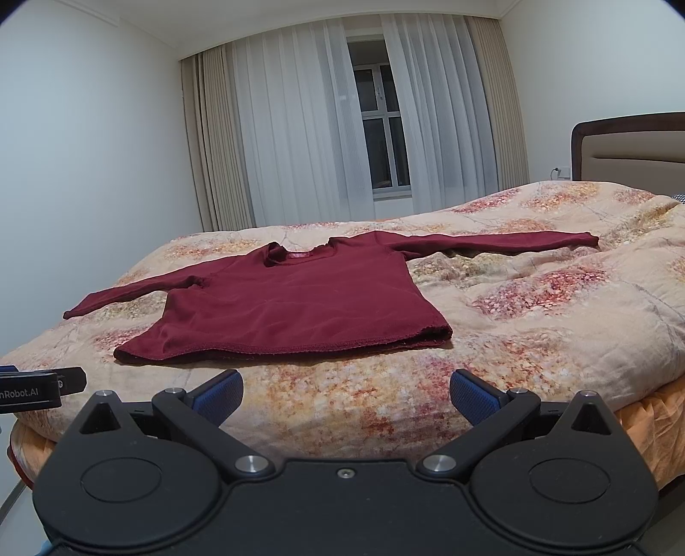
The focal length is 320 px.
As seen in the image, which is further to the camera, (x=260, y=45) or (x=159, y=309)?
(x=260, y=45)

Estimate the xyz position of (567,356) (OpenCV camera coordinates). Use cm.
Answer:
(19.8, 5.6, 23.3)

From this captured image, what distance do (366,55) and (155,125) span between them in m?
2.233

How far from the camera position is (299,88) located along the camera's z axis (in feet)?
8.172

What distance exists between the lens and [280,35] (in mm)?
2270

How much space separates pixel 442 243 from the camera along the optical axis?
1.875 ft

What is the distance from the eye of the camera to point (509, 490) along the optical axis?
45 mm

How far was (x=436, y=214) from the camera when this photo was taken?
986 millimetres

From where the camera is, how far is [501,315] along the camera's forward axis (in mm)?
345

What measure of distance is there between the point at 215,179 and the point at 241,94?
883 millimetres

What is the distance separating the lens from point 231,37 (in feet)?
6.992

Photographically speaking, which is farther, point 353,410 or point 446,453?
point 353,410

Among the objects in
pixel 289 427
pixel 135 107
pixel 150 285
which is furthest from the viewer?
pixel 135 107

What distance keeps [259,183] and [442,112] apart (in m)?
1.850

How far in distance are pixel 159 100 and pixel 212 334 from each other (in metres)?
2.823

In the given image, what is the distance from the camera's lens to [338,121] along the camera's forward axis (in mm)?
2606

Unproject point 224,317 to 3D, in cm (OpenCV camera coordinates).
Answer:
(-15.7, 3.0, 38.9)

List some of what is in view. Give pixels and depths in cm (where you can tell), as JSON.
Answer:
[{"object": "headboard", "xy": [629, 146]}, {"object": "shirt", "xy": [295, 308], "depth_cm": 39.2}]
